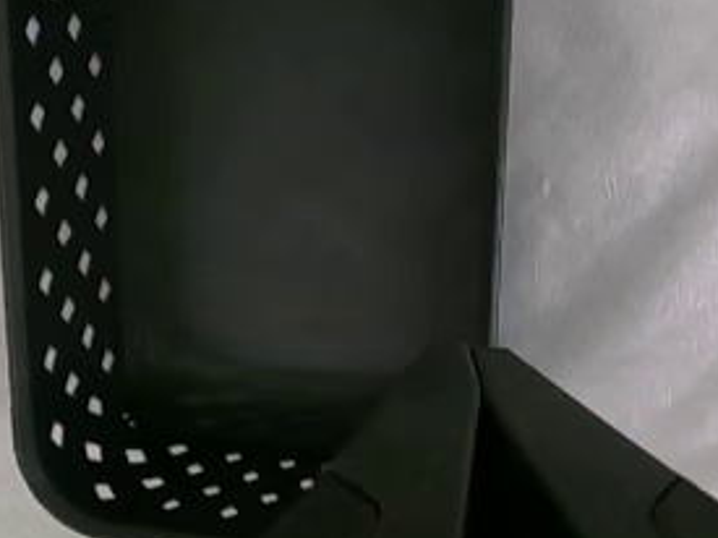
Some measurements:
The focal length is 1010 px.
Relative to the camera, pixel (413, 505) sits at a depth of 7.0 centimetres.
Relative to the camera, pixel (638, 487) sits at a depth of 7.3 centimetres.
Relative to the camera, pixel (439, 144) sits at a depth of 30.2 centimetres.
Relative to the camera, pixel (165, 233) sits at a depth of 33.0 centimetres.
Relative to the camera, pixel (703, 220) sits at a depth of 29.1 centimetres.
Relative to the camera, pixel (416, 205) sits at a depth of 30.9 centimetres.
